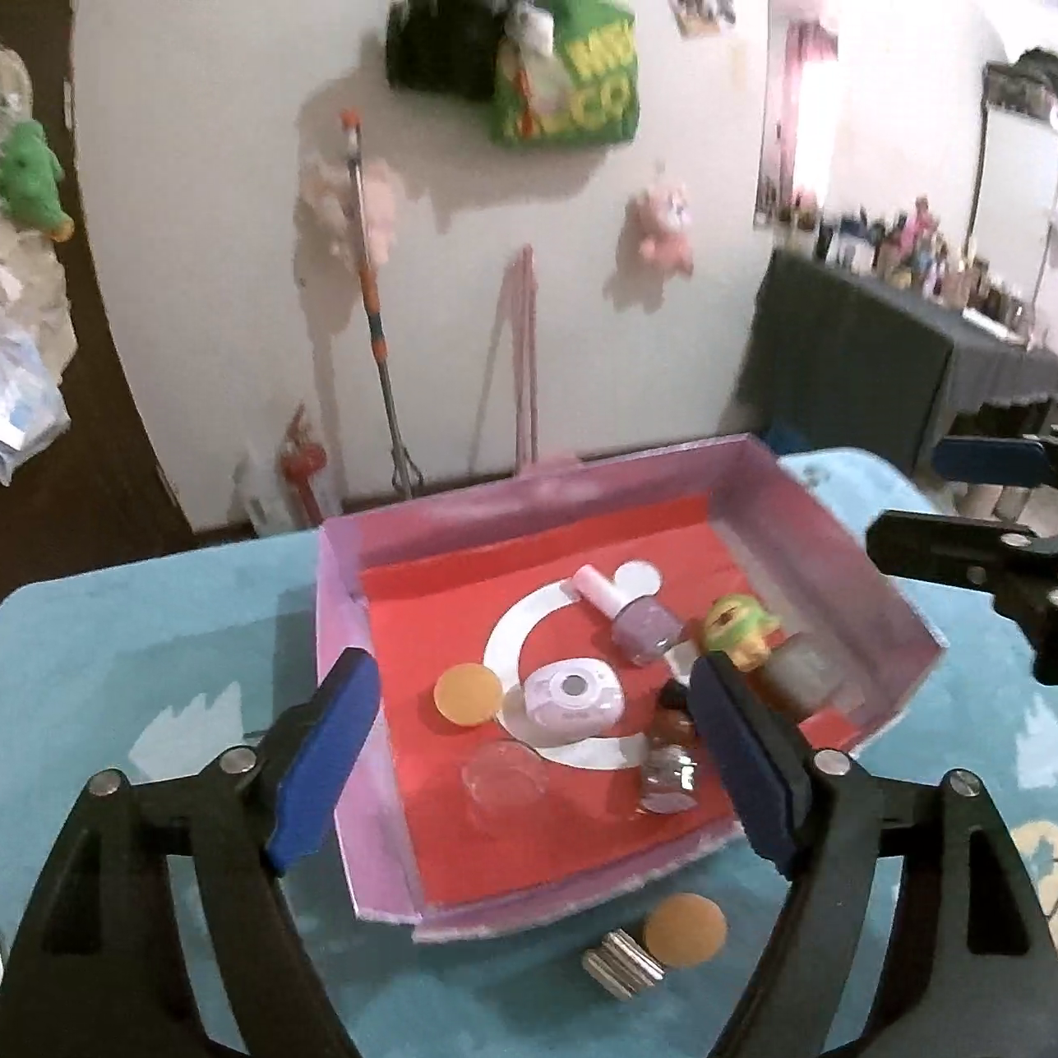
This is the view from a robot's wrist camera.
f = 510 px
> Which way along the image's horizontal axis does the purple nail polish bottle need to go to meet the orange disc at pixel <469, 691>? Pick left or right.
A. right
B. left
B
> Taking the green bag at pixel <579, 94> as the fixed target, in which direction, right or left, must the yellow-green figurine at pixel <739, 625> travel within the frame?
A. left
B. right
A
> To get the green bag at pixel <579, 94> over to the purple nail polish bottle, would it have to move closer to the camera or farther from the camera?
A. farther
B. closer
B
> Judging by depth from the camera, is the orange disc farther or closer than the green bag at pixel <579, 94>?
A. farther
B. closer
B
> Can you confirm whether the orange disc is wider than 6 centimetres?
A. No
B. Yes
A
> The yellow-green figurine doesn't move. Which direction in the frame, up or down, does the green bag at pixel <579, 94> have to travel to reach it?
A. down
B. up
A
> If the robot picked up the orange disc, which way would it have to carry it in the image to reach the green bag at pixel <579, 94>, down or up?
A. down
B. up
B
